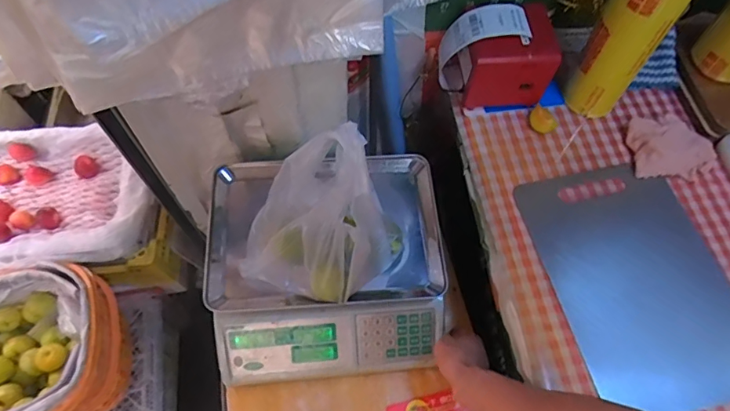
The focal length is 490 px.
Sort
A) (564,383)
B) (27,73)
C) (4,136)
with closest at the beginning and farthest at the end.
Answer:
(27,73) < (564,383) < (4,136)

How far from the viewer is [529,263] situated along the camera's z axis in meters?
0.676

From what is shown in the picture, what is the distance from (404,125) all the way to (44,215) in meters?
0.728

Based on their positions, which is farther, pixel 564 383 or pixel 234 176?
pixel 234 176

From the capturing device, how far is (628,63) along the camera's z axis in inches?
28.31

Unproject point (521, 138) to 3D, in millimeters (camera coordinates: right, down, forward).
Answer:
(250, -107, 785)

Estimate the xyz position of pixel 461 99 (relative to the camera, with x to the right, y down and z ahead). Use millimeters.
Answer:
(157, -172, 800)

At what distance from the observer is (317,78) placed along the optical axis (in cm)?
70.0

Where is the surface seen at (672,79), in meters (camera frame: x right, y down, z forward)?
(0.520, -0.213, 0.830)

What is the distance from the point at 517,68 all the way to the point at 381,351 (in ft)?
1.518

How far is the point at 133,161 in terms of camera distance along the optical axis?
30.02 inches

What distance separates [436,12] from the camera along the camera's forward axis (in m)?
0.776

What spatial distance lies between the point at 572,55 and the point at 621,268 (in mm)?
396

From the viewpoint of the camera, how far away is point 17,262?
89.5 cm

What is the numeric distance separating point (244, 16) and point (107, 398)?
0.802 metres

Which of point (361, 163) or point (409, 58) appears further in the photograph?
point (409, 58)

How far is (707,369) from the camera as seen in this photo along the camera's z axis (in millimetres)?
623

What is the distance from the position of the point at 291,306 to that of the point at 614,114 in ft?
1.983

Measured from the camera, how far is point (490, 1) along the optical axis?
761 millimetres

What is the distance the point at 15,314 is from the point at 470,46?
997 millimetres

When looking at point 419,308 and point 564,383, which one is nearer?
point 564,383

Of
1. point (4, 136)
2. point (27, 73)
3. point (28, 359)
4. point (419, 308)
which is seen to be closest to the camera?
point (27, 73)

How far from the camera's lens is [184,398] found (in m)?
1.301
